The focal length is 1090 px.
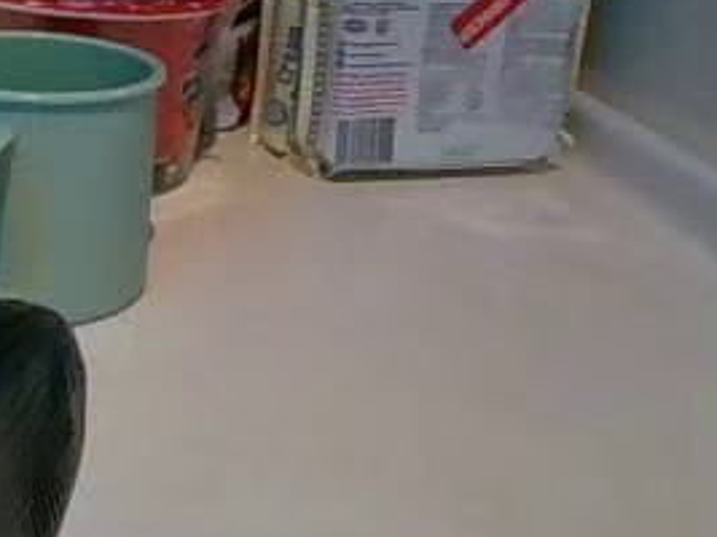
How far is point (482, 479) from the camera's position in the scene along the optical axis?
0.314 meters

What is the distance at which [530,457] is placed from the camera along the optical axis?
1.073ft

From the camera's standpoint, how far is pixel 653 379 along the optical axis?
0.380m

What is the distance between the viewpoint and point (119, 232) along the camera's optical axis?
36.6cm

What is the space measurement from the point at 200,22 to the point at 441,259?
14.2 cm

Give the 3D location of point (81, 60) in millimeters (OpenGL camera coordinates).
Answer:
(-103, 77, -403)

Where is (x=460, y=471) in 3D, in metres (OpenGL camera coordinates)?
(0.029, -0.059, -0.317)

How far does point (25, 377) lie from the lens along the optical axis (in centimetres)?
8.7

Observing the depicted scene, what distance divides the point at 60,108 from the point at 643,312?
0.770 feet

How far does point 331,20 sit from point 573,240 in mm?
149

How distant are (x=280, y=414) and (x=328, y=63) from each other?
0.221 m

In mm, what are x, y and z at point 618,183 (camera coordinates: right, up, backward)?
(133, 44, -558)

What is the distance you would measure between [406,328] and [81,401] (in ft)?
0.963

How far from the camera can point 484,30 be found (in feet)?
1.699

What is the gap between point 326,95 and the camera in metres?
0.507

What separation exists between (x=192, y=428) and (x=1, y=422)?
0.243 meters

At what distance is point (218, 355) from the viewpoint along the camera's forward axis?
36.1 centimetres

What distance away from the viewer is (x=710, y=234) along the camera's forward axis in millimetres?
494
